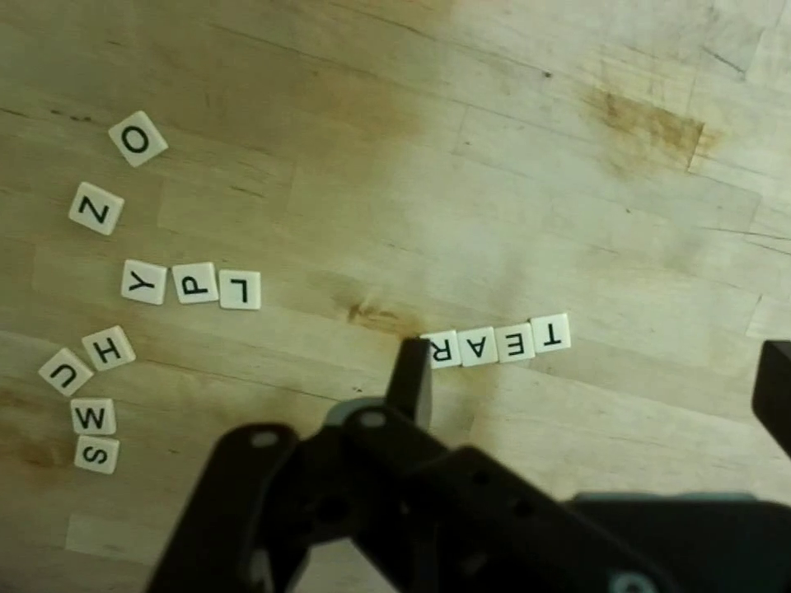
Query: In the real world, how wide is the tile located at (138, 138)?
Result: That'd be about 1.9 centimeters.
Query: Distance of the tile located at (138, 138) from the lens?
Result: The tile located at (138, 138) sits about 27.2 centimeters away.
